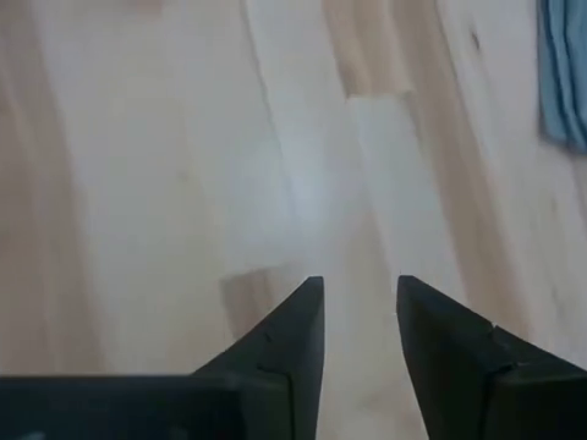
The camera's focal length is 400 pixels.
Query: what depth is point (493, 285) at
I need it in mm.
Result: 226
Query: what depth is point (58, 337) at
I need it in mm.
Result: 168
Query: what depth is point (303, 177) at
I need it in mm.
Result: 205
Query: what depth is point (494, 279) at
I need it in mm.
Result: 227
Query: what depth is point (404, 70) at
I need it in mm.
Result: 230
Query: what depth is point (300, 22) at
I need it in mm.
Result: 217
